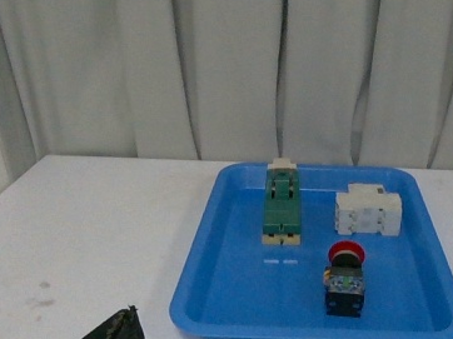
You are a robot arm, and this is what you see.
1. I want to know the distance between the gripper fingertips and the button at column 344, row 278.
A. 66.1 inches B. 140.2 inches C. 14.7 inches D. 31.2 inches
C. 14.7 inches
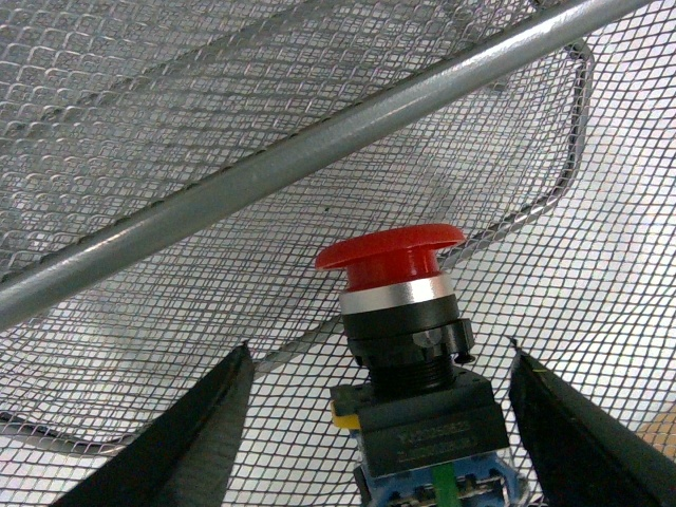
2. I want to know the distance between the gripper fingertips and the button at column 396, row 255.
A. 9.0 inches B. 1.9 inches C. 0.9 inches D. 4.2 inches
C. 0.9 inches
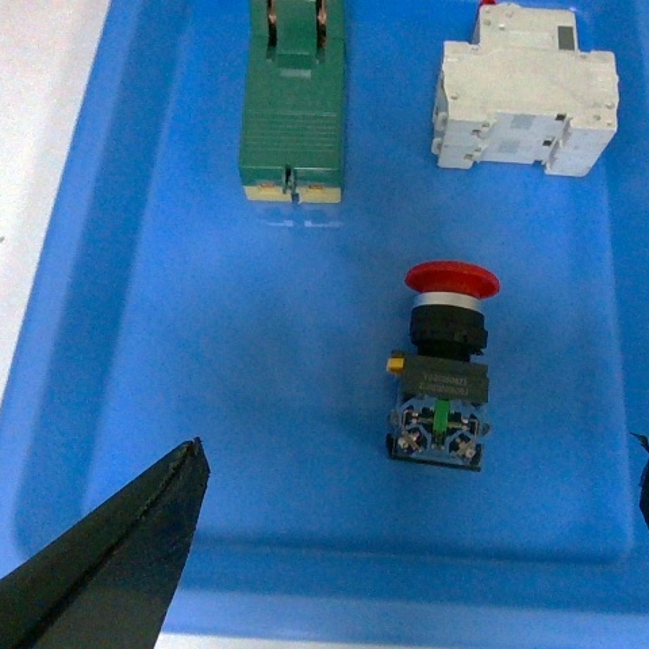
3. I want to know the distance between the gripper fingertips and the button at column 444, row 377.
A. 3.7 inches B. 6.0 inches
A. 3.7 inches
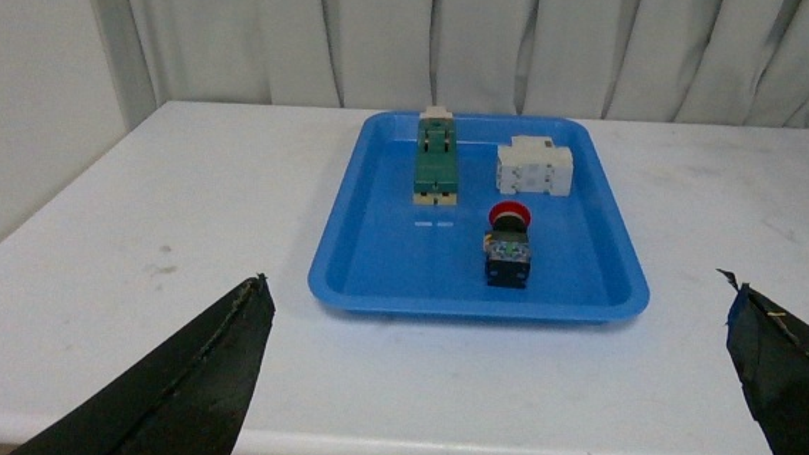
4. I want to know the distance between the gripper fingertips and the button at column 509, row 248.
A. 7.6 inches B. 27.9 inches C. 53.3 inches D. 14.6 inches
D. 14.6 inches
